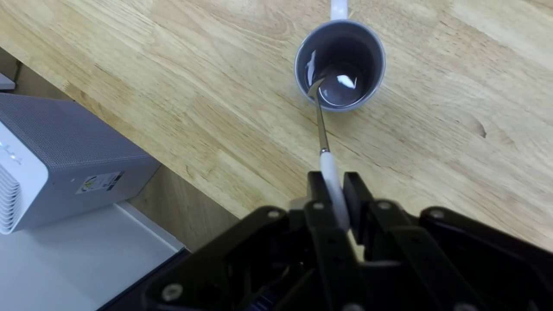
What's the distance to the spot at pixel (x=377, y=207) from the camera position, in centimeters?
12.7

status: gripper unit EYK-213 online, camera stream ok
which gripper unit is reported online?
EYK-213

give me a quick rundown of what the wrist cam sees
A black gripper holds a white-handled utensil with its metal end in a mug on a light wood table. The mug seems to have some dark liquid in it. Off to the left, beyond the table edge, there's a grey and white box with vents and a label on its side.

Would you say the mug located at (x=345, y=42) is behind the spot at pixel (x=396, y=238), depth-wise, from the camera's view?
yes

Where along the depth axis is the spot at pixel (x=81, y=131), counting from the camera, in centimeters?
97.9

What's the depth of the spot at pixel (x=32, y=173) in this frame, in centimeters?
77.0

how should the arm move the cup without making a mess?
Keep it upright and move slowly.

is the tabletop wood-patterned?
Yes, light wood grain.

